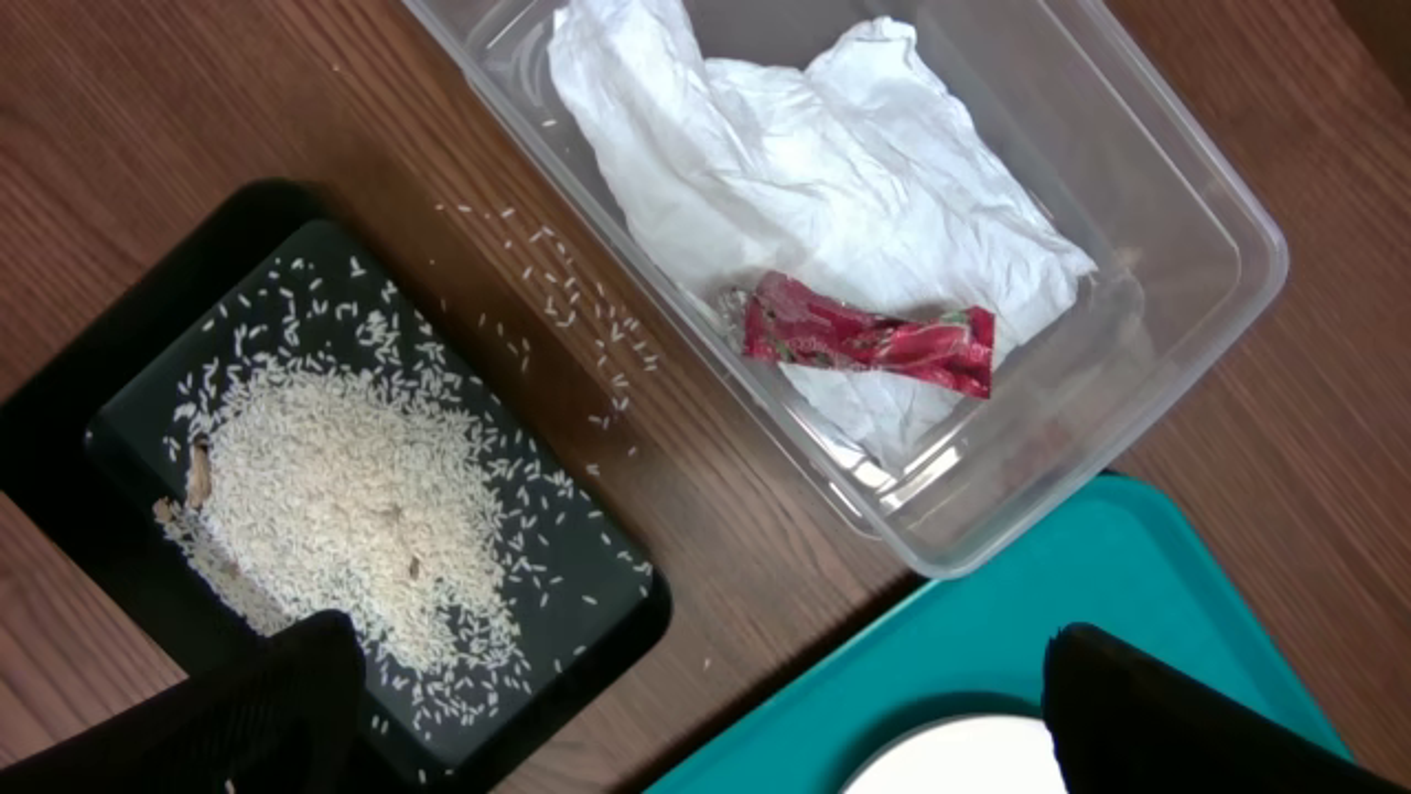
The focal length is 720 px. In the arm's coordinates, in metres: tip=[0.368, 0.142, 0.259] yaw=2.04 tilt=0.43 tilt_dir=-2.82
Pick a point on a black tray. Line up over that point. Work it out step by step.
Black tray: pixel (111, 378)
Going straight down, the gripper lands at: (668, 448)
Gap right in the image ≈ -0.270 m
Gap up in the image ≈ 0.031 m
Image right, in the arm's axes = (cos(yaw), sin(yaw)) = (cos(2.04), sin(2.04)) = (-0.452, 0.892)
Image up, in the arm's axes = (-sin(yaw), cos(yaw)) = (-0.892, -0.452)
Move = gap right × image right + gap up × image up = -0.270 × (-0.452, 0.892) + 0.031 × (-0.892, -0.452) = (0.094, -0.255) m
Goal = tip + move = (0.368, 0.142) + (0.094, -0.255) = (0.462, -0.113) m
Length of the move = √(0.094² + (-0.255)²) = 0.272 m
Lined up to begin with (within 0.02 m)? 0.272 ≥ 0.02, so no
